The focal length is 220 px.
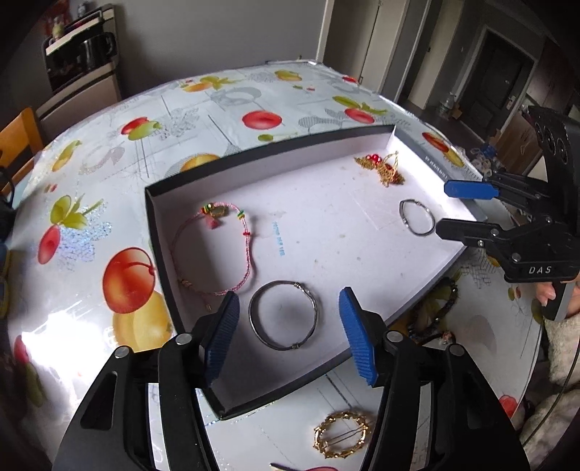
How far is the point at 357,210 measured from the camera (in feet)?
0.67

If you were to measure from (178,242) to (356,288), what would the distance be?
147mm

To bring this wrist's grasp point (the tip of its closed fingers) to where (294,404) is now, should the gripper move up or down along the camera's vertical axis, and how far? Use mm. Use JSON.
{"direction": "down", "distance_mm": 74}

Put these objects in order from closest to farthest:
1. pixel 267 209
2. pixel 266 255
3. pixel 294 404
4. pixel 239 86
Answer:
pixel 294 404 → pixel 266 255 → pixel 267 209 → pixel 239 86

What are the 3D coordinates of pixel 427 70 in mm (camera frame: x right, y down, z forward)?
(1835, -2268, 1915)

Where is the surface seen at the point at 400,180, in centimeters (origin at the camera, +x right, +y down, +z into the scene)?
(13.0, -7.0, 23.6)

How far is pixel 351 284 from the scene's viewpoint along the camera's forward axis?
0.17 m

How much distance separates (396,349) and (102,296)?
0.687 feet

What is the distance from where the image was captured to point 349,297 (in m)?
0.10

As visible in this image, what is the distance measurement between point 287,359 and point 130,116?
440mm

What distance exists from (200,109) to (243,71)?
220 mm

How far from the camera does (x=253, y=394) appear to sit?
0.12 meters

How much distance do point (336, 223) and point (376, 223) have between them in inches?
1.61

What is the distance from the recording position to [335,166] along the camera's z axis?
234mm

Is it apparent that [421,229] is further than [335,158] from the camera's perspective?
No

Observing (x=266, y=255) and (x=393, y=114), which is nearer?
(x=266, y=255)

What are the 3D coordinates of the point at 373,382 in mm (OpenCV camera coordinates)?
(28, 48, 60)

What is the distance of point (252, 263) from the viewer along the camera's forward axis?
166mm

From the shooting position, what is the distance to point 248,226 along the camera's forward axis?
0.598ft

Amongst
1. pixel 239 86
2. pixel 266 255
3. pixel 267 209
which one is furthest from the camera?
pixel 239 86

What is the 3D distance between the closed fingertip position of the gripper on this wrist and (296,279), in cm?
3.3

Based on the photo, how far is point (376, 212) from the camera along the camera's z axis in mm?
205

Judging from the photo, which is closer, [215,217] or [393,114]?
[215,217]

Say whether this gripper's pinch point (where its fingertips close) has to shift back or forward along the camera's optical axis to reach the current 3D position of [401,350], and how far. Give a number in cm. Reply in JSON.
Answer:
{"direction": "back", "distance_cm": 6.7}

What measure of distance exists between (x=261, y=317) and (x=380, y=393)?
0.10 metres

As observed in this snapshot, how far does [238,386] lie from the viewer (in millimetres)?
120

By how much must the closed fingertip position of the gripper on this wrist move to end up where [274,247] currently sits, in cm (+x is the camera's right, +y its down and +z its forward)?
(-1.2, -2.9, 4.4)
